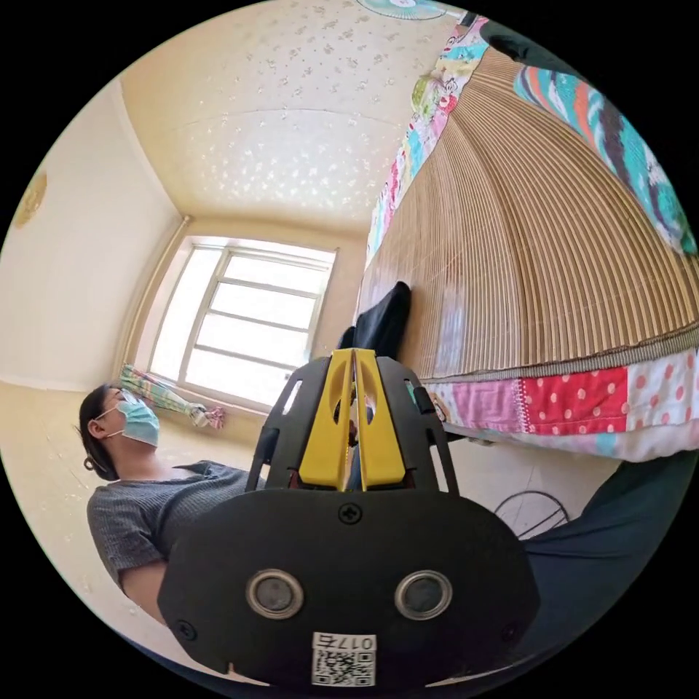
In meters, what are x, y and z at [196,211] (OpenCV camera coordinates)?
(-1.984, -1.881, 1.742)

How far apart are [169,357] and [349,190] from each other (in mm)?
2669

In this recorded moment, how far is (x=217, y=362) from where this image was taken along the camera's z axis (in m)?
1.94

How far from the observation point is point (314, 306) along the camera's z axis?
2112 mm

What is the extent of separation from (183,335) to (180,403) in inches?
34.85

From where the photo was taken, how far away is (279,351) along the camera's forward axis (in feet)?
6.68

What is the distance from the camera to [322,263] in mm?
2189

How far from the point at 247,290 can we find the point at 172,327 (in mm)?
1114

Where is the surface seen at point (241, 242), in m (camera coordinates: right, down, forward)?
(-1.319, -1.391, 2.021)

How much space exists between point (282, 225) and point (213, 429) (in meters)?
2.36

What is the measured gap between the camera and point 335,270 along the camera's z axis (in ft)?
6.70

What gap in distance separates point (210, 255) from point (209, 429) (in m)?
2.15

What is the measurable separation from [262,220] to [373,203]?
132.5cm

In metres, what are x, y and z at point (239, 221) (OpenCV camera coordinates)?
(-1.374, -1.681, 1.956)

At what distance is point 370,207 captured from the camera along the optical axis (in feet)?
5.31

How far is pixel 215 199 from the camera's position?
5.232ft

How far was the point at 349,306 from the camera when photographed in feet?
6.59

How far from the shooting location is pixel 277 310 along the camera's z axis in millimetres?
2099
